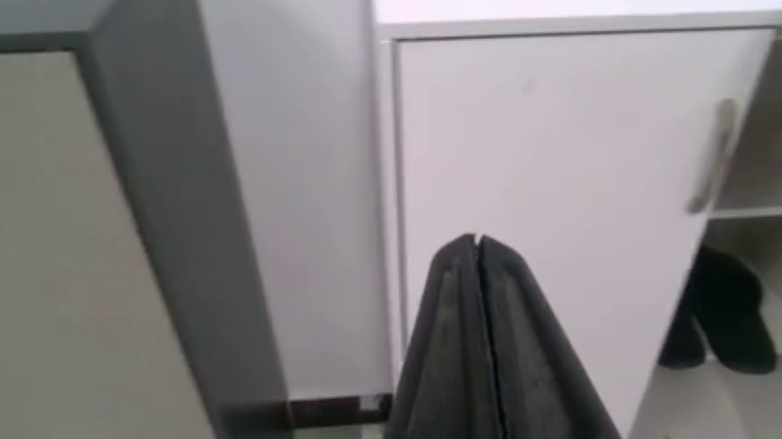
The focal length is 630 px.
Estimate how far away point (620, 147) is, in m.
0.477
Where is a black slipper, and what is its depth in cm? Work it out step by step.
Location: (726, 289)
Endpoints: (696, 318), (759, 304)
Size in pixels = √((759 - 696)² + (318 - 304)²) = 65 px
Real size ≈ 8.1 cm
Distance from the camera = focal length × real size / size in pixels = 630 × 8.1 / 65 = 78.5 cm
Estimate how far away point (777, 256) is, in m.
0.829
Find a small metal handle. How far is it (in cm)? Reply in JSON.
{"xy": [726, 109], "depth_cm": 46.6}
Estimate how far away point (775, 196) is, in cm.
62.2
